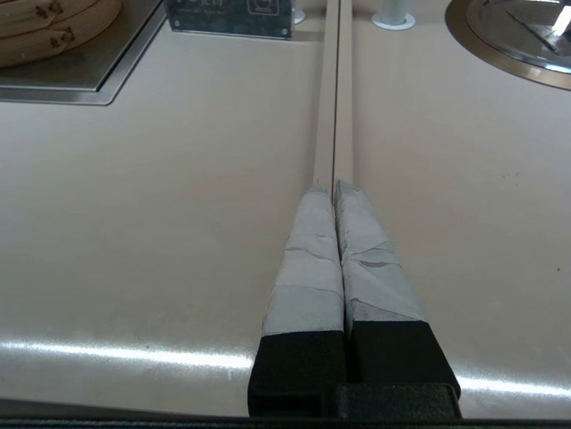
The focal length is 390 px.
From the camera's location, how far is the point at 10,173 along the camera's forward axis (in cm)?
33.3

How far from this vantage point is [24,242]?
285mm

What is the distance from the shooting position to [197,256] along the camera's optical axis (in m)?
0.271

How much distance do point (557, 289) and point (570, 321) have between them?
0.023 meters

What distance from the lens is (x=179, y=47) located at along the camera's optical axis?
1.531 ft

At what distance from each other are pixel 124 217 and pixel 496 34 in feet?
1.555

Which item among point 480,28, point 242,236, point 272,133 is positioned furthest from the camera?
point 480,28

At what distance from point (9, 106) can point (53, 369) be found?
302mm

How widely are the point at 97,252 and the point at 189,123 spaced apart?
153 millimetres

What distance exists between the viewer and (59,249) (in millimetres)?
279

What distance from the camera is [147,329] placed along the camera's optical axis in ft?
0.778

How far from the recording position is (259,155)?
1.105 ft

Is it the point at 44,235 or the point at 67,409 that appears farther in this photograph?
the point at 44,235

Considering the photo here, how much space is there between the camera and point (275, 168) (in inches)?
12.79

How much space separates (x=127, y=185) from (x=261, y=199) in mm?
112

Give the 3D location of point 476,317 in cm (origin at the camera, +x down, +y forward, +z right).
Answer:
(6.4, 23.5, 11.9)

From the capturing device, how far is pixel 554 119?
36.5cm

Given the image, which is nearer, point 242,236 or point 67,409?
point 67,409

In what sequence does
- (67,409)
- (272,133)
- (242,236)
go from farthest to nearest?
(272,133) → (242,236) → (67,409)

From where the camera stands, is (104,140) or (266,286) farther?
(104,140)

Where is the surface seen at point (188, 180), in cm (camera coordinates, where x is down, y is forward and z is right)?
(-2.7, 32.0, -7.9)

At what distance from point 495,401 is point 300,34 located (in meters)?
0.436

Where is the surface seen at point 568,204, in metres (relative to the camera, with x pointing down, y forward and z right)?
(-0.008, 0.294, 0.221)
